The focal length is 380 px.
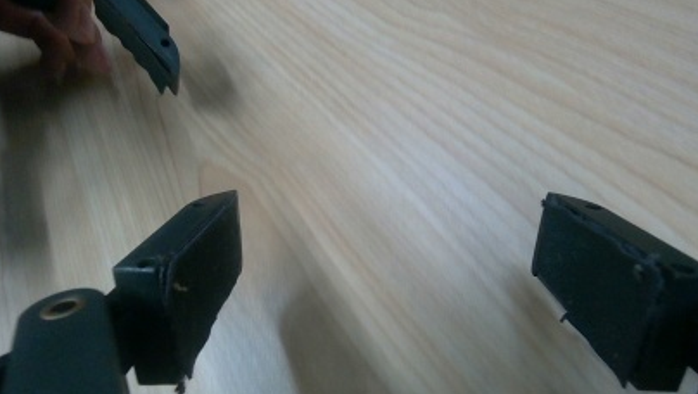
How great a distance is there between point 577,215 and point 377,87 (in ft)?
0.34

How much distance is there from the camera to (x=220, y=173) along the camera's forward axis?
5.77 inches

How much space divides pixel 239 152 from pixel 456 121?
0.09m

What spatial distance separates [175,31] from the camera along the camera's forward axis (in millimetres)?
207

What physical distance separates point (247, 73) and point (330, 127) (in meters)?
0.06

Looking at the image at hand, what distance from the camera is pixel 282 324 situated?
0.11 m

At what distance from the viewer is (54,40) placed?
178 millimetres

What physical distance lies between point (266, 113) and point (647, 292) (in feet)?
0.46

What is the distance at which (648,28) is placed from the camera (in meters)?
0.15

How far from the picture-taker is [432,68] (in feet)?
0.52

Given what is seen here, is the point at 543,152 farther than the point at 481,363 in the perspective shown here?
Yes

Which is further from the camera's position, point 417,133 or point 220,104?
point 220,104

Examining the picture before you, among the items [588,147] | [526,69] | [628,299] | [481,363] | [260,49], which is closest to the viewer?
[628,299]

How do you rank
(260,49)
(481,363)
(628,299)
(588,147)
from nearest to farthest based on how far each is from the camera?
(628,299) → (481,363) → (588,147) → (260,49)

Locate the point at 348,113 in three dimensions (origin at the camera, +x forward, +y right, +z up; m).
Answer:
(0.153, 0.000, 0.034)

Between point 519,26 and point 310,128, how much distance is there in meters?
0.10

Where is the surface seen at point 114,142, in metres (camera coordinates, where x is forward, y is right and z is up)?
(0.166, -0.104, 0.024)

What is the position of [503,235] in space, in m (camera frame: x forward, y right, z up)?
(0.115, 0.048, -0.012)

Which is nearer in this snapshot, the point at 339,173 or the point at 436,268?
the point at 436,268

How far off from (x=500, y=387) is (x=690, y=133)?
0.350 ft

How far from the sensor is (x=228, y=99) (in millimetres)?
170

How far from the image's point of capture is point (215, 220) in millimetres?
76

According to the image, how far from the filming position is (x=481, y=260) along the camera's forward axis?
112 millimetres
